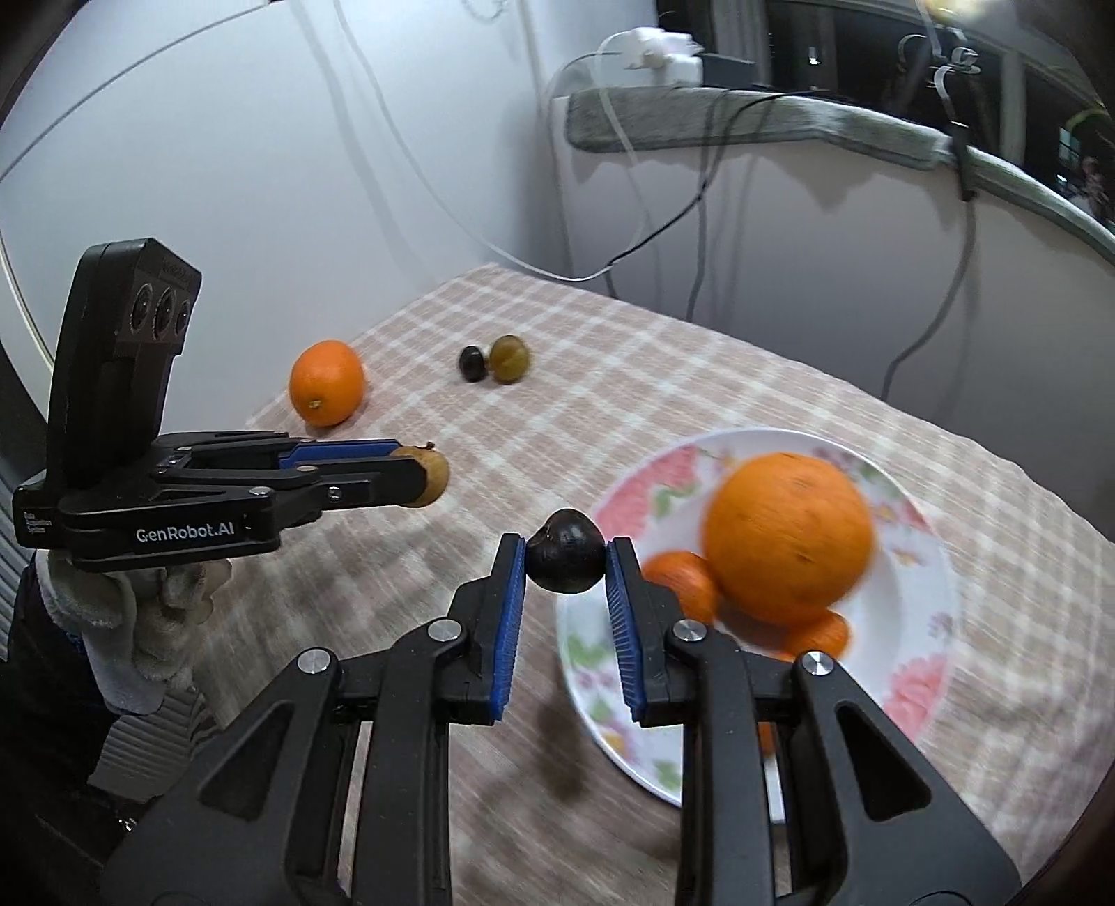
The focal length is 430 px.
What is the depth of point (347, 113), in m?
0.292
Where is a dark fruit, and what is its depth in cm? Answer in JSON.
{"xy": [564, 549], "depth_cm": 11.7}
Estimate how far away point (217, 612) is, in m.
0.199
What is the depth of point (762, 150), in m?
0.318
